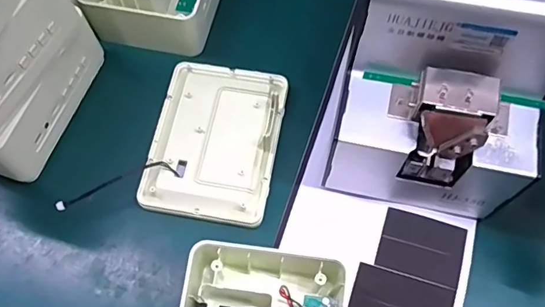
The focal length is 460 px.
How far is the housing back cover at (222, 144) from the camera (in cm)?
37.6
